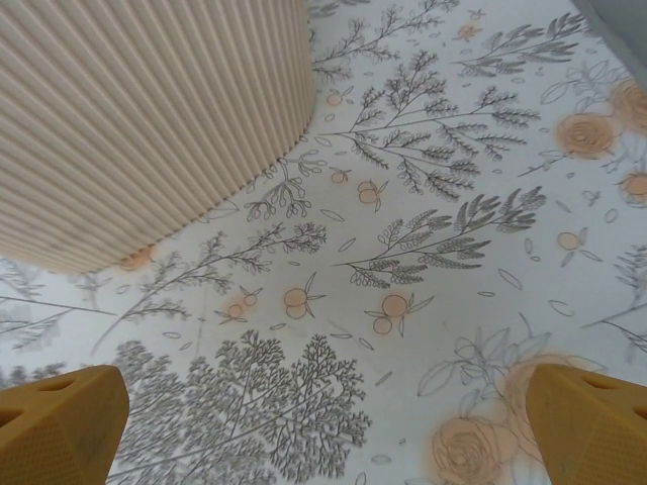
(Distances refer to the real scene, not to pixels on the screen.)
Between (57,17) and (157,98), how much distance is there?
4.2 centimetres

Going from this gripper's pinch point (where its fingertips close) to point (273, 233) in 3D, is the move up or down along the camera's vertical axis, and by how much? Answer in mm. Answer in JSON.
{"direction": "up", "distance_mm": 38}

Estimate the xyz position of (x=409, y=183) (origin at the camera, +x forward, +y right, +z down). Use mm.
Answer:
(213, 46, -31)

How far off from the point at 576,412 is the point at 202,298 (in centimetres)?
16.6

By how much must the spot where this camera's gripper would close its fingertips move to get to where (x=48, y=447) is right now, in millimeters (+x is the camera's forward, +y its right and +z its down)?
(-24, -49, 2)

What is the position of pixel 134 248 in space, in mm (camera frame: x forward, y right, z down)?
(210, -100, 3)

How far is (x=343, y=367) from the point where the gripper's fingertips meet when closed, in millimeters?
90

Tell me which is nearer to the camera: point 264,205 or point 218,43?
point 218,43

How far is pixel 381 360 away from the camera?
0.180m

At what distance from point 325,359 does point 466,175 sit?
0.394ft

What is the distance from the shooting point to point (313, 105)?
238 mm

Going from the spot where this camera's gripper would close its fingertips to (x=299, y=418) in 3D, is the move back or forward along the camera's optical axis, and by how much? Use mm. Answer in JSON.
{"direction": "forward", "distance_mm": 81}

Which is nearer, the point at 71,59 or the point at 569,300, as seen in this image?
the point at 71,59

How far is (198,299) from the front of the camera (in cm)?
20.1

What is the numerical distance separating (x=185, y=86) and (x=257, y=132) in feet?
0.154

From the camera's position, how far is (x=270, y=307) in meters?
0.195

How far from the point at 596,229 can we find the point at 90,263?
0.254 m

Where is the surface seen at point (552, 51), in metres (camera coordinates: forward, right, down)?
(0.237, 0.137, -0.114)

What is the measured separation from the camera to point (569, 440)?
8.0cm

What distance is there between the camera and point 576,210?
0.646ft

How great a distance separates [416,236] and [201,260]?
112mm

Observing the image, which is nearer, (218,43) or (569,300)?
(218,43)

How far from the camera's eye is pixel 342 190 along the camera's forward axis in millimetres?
216

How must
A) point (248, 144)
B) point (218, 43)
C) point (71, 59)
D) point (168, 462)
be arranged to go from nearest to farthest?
point (71, 59) < point (218, 43) < point (168, 462) < point (248, 144)

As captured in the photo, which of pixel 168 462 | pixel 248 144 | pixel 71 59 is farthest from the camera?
pixel 248 144

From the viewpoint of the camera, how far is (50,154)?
0.141 meters

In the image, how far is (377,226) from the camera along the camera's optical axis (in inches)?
8.08
